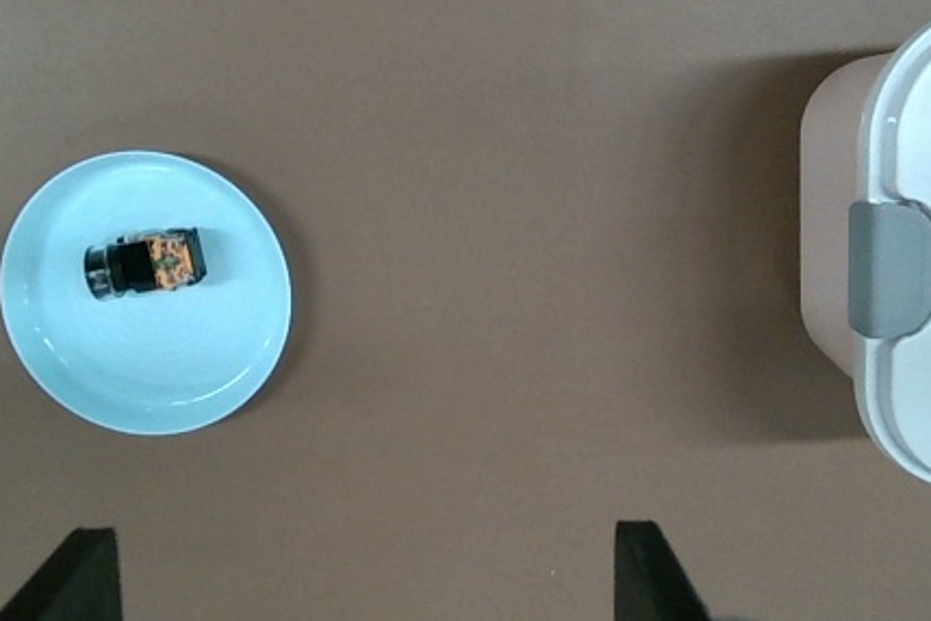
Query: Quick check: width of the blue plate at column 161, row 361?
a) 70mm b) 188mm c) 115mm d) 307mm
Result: b)
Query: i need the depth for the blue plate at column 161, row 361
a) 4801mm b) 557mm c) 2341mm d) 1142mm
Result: b)
